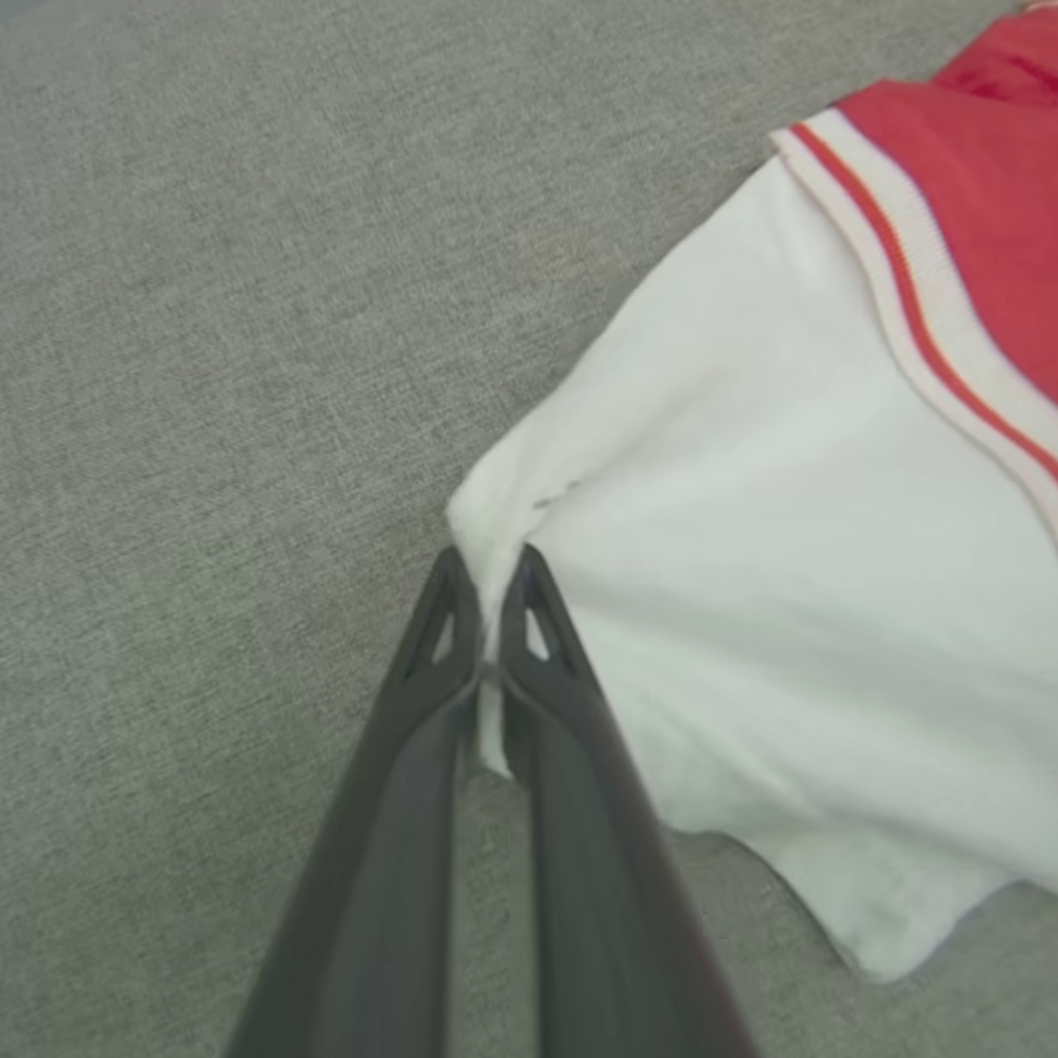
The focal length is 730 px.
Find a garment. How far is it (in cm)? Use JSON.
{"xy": [879, 674], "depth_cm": 11.7}
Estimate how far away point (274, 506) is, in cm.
14.3
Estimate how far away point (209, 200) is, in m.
0.160
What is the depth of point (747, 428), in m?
0.125
